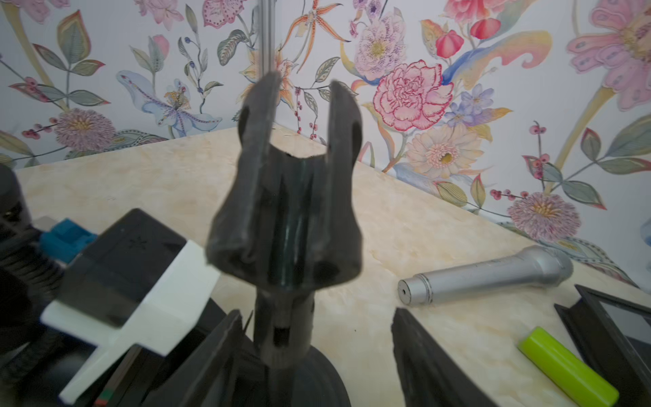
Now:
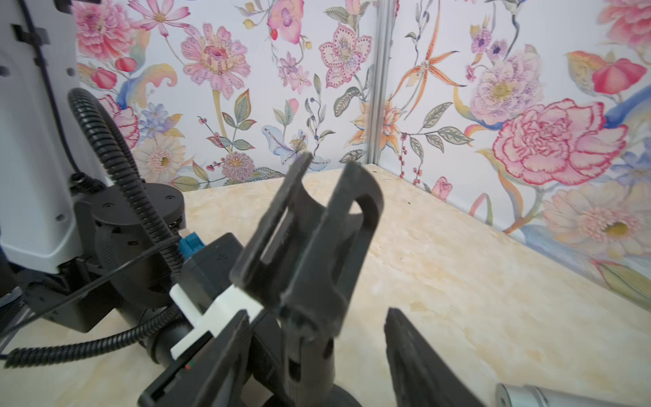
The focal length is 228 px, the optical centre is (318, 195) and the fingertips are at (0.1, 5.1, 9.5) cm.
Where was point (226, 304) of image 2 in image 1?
[163, 301]
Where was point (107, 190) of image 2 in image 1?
out of view
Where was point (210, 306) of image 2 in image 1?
[135, 312]
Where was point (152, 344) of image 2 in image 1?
[15, 400]
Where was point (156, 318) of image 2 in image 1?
[12, 364]
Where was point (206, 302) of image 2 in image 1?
[125, 309]
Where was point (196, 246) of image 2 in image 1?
[77, 237]
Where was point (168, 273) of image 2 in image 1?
[17, 293]
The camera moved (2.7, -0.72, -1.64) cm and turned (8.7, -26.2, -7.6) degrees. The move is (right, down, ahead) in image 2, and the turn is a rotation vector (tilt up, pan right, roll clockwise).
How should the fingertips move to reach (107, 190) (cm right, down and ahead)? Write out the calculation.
Same point in image 1: out of view, so can't triangulate
Depth ≈ 18.6 cm
Right of the camera = (x − centre x) × depth / focal length = (107 − 318) × 18.6 / 228 = -17.2 cm
Down from the camera = (y − centre y) × depth / focal length = (190 − 195) × 18.6 / 228 = -0.4 cm
Offset = (right, down, depth) − fingertips = (-17.2, -0.4, 18.6) − (0.1, 5.1, 9.5) = (-17.3, -5.5, 9.1) cm
If I closed now, would that point be between the fingertips? no
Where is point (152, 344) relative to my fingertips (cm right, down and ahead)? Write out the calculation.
Same point in image 1: (15, 400)
Lens distortion: small, but non-square pixels can throw off triangulation
Depth ≈ 17.7 cm
Right of the camera ≈ -12.8 cm
Down from the camera ≈ 10.8 cm
Offset = (right, down, depth) − fingertips = (-12.8, 10.8, 17.7) − (0.1, 5.1, 9.5) = (-12.9, 5.7, 8.2) cm
If I closed now, would that point be between the fingertips? no
